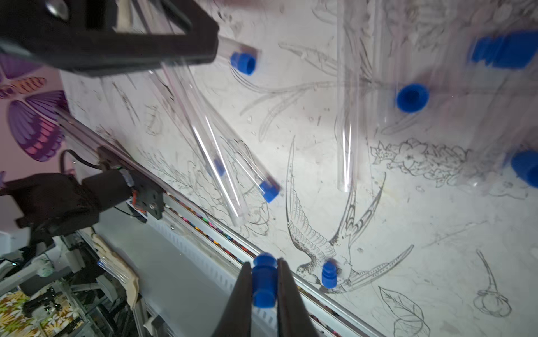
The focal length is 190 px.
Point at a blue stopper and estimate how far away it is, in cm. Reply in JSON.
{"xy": [413, 96], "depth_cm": 11.1}
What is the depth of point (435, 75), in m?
0.116
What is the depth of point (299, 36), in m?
0.147
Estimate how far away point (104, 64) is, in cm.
8.7
